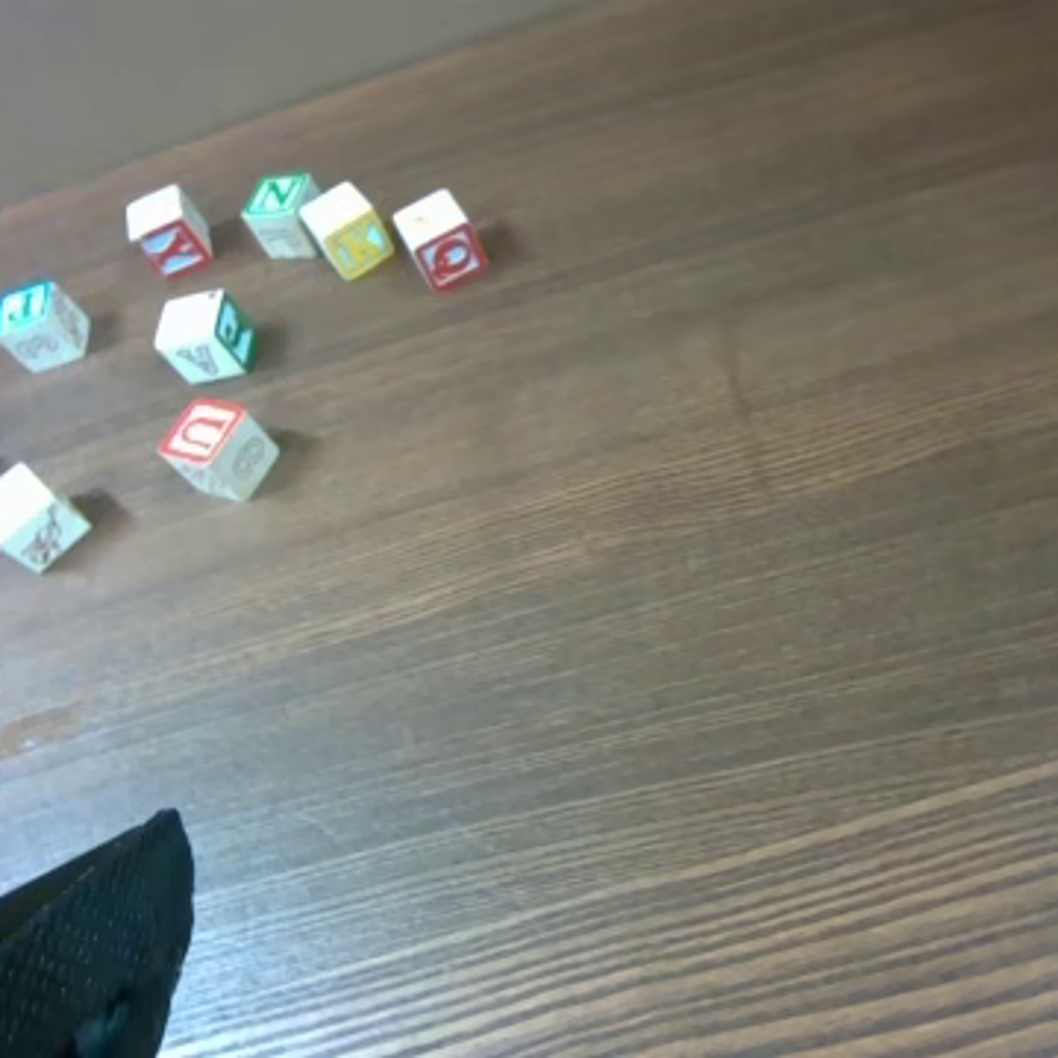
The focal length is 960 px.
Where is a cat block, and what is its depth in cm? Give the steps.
Position in the image: (221, 454)
Edge pixels: (180, 420), (262, 478)
Span in the image = √((262 − 180)² + (478 − 420)²) = 100 px
Real span ≈ 4.1 cm
Distance from the camera = focal length × real span ÷ span in the image = 960 × 4.1 ÷ 100 = 39.4 cm
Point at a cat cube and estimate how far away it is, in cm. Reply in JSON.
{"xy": [24, 518], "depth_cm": 40.1}
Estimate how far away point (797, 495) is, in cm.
36.3
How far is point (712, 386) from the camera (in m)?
0.399
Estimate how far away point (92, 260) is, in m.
0.538
